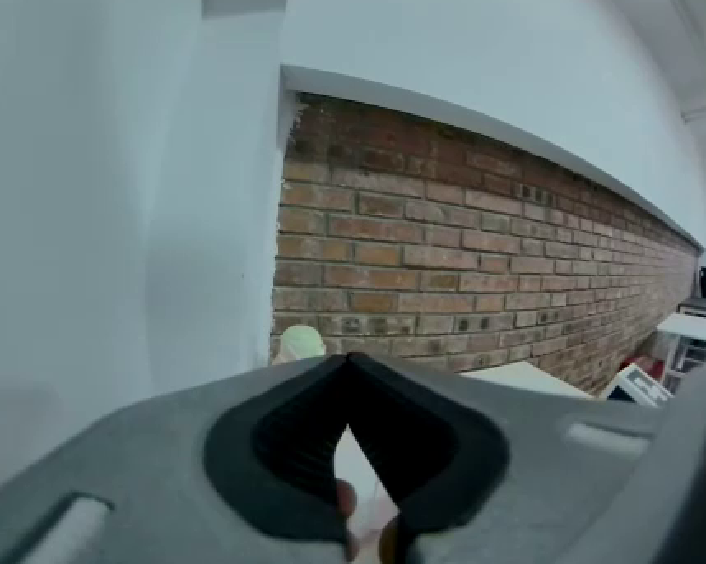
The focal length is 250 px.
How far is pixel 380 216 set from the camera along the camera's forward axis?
0.566 m

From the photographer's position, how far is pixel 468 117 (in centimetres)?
45.5

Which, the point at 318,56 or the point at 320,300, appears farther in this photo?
the point at 320,300

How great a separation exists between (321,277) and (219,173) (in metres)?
0.316

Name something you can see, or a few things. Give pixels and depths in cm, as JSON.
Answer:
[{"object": "brick wall", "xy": [481, 262], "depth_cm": 65.6}]

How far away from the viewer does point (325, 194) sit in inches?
20.78

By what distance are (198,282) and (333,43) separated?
0.474 metres

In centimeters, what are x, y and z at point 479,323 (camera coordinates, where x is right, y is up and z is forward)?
(36.5, -12.8, 68.7)

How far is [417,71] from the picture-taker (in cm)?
37.1

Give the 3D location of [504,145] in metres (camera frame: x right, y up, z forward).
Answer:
(0.471, 0.400, 0.617)

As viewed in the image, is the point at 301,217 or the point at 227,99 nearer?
the point at 227,99

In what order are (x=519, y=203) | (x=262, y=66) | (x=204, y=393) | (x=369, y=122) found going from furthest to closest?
1. (x=519, y=203)
2. (x=369, y=122)
3. (x=262, y=66)
4. (x=204, y=393)

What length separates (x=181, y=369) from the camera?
335mm

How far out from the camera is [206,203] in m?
0.303

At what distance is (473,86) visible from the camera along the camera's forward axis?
40.4cm

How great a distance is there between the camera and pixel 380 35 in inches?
13.31

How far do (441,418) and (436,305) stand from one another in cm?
60.5

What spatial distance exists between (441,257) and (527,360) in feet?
1.757
